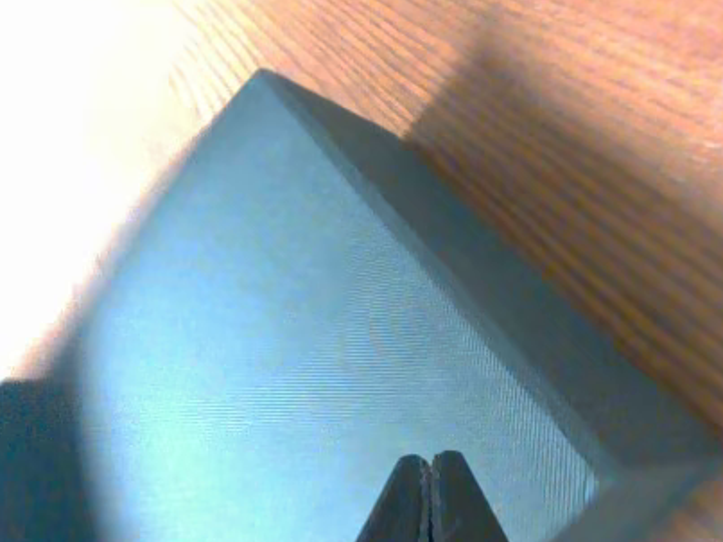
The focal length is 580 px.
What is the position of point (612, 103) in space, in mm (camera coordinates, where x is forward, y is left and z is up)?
(208, -93, 62)

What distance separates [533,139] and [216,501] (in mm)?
176

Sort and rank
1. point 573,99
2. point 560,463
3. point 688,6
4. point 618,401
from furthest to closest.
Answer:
1. point 573,99
2. point 688,6
3. point 618,401
4. point 560,463

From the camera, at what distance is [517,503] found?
117 mm

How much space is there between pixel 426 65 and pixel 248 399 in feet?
0.61

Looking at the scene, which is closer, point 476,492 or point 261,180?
point 476,492

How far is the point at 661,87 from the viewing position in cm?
19.5

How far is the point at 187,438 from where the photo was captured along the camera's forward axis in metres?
0.20

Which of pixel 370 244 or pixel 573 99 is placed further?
pixel 573 99

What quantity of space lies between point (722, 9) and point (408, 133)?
5.68 inches

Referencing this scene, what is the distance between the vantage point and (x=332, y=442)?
159mm

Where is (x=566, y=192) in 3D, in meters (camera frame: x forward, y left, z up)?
(0.216, -0.078, 0.030)

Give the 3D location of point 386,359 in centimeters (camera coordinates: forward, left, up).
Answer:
(15.2, -0.7, -2.3)

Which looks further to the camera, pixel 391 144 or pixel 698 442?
pixel 391 144

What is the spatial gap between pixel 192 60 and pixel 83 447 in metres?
0.36

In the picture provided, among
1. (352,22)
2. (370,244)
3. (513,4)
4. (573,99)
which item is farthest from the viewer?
(352,22)

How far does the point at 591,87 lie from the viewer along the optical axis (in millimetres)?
216

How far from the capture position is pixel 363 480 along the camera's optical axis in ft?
0.49

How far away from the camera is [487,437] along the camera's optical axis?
4.96 inches

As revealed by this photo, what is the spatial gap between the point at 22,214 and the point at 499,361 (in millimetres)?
897

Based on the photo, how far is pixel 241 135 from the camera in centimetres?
22.5

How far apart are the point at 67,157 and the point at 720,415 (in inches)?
29.82

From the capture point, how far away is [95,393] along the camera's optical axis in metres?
0.24
